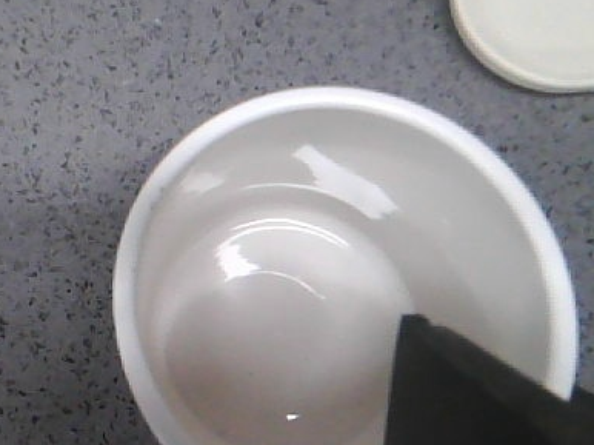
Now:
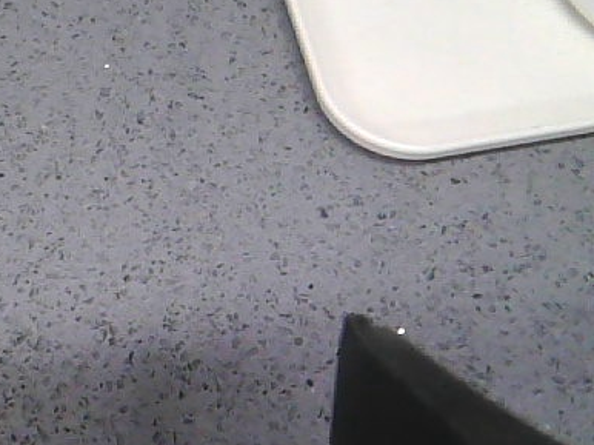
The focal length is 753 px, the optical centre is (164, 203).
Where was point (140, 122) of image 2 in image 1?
[258, 25]
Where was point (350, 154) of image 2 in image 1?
[477, 79]
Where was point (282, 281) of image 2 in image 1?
hidden
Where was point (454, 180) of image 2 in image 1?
[585, 118]
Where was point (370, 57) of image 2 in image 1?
out of view
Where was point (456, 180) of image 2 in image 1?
[586, 118]
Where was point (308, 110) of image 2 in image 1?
[438, 26]
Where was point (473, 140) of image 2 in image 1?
out of view
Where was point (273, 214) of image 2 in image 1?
hidden
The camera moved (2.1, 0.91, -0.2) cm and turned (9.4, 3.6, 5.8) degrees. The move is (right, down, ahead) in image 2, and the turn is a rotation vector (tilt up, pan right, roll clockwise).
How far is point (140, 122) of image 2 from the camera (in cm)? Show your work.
Match in image 1: (258, 25)
Lens distortion: small
Without the rotation = (258, 25) rotated by (-9.4, -3.6, -5.8) degrees = (197, 146)
Shift in x = 197 - 140 = 57 px
Pixels from centre = 197 - 164 = 33 px
Depth = (focal length * move right - pixels from centre * move ahead) / shift = (753 * 2.1 - 33 * (-0.2)) / 57 = (1581.3 - (-6.6)) / 57 = 1587.9 / 57 = 27.9 cm
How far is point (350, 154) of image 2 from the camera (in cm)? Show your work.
Match in image 1: (477, 79)
Lens distortion: small
Without the rotation = (477, 79) rotated by (-9.4, -3.6, -5.8) degrees = (411, 178)
Shift in x = 411 - 350 = 61 px
Pixels from centre = 411 - 164 = 247 px
Depth = (focal length * move right - pixels from centre * move ahead) / shift = (753 * 2.1 - 247 * (-0.2)) / 61 = (1581.3 - (-49.4)) / 61 = 1630.7 / 61 = 26.7 cm
